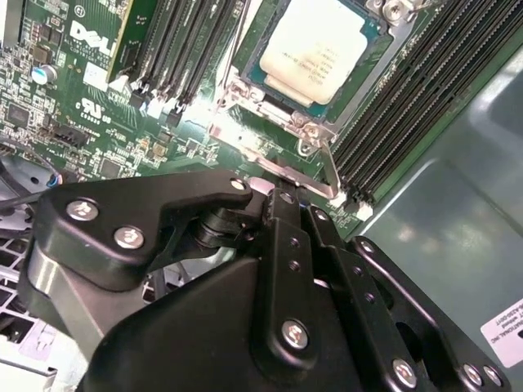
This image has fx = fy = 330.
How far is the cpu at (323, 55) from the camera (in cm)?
16.7
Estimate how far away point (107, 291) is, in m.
0.068
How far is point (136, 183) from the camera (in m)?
0.088
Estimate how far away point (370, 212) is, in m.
0.198
